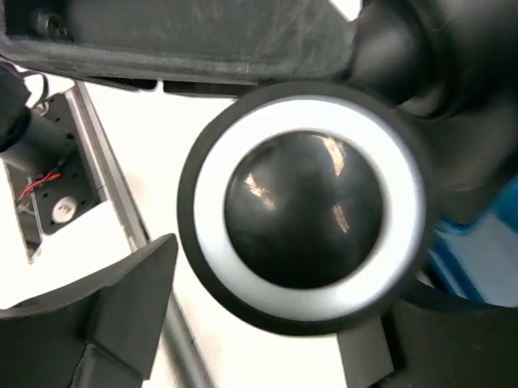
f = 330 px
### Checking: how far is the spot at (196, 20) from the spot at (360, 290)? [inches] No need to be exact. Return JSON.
{"value_in": 3}

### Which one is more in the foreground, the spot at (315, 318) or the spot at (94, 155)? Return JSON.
{"value": "spot at (315, 318)"}

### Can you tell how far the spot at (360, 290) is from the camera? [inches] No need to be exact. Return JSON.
{"value_in": 3}

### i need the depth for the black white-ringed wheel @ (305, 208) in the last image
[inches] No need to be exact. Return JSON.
{"value_in": 3}

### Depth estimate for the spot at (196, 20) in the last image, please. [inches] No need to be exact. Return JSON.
{"value_in": 3}

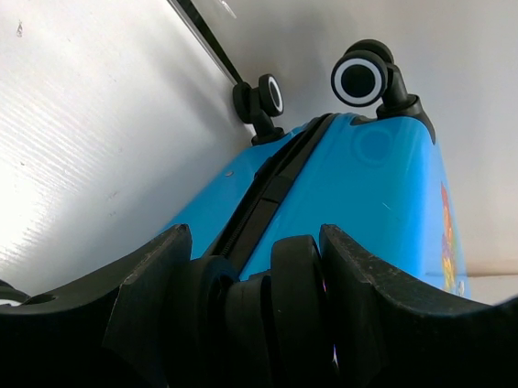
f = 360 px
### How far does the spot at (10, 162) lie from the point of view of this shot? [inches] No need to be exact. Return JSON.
{"value_in": 9}

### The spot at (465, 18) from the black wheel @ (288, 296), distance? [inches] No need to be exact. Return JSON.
{"value_in": 16}

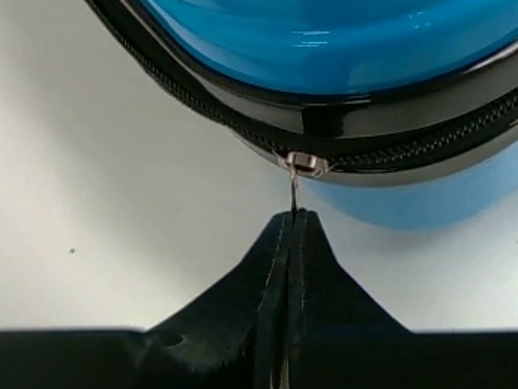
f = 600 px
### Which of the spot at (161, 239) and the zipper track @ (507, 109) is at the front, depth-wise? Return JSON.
{"value": "zipper track @ (507, 109)"}

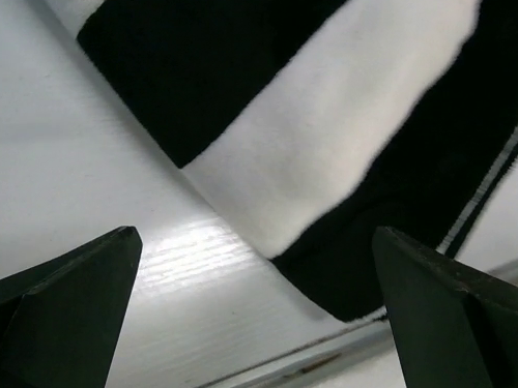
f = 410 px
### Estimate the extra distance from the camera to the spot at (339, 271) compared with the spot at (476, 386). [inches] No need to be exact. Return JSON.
{"value_in": 5}

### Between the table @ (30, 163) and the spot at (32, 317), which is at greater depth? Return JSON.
{"value": "table @ (30, 163)"}

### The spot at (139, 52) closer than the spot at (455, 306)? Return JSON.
{"value": false}

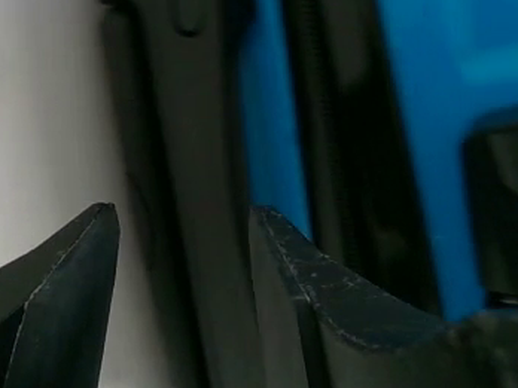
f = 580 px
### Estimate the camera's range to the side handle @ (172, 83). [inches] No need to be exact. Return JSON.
{"value_in": 7}

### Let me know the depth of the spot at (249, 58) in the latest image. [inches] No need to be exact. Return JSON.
{"value_in": 7}

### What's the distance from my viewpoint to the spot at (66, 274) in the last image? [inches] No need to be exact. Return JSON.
{"value_in": 4}

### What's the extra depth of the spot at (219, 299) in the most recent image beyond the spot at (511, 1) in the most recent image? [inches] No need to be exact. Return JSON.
{"value_in": 3}

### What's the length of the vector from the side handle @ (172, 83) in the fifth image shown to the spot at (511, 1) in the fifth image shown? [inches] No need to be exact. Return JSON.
{"value_in": 4}

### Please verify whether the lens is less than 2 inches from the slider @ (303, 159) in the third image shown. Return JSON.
{"value": false}

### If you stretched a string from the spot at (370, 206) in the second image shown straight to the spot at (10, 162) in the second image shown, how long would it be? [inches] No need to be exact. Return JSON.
{"value_in": 9}

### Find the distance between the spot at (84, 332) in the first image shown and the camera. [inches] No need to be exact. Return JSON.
{"value_in": 3}

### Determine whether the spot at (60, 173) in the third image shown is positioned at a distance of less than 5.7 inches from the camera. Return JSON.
{"value": false}

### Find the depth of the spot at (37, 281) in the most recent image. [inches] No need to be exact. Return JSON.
{"value_in": 4}

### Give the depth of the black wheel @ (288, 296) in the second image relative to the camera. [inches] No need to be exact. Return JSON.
{"value_in": 4}

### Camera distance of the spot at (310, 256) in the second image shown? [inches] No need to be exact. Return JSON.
{"value_in": 4}

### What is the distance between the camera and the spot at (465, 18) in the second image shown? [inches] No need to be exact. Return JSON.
{"value_in": 14}

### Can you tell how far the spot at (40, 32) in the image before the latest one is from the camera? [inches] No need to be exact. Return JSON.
{"value_in": 6}

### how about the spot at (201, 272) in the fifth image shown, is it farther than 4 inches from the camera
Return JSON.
{"value": true}

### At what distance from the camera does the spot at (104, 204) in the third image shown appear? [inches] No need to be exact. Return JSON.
{"value_in": 12}

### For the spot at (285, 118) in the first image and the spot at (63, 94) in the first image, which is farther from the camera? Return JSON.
{"value": "spot at (63, 94) in the first image"}

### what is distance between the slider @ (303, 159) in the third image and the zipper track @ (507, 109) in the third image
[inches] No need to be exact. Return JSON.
{"value_in": 2}

